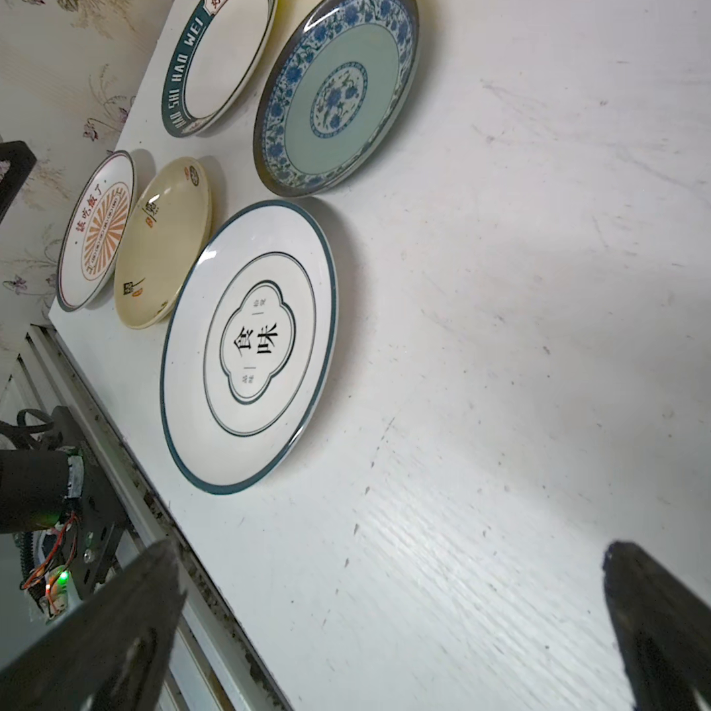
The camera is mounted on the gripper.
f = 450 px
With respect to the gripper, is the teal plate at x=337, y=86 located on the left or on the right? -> I'm going with left.
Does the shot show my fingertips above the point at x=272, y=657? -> Yes.
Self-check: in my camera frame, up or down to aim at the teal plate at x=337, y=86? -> Go up to aim at the teal plate at x=337, y=86.
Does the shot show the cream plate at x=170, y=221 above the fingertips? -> Yes.
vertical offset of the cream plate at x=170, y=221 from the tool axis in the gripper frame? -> For the arm to point straight at the cream plate at x=170, y=221, its up/down shift in the gripper's own frame is 3.4cm down.
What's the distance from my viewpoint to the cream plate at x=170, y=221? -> That's 42.8cm.
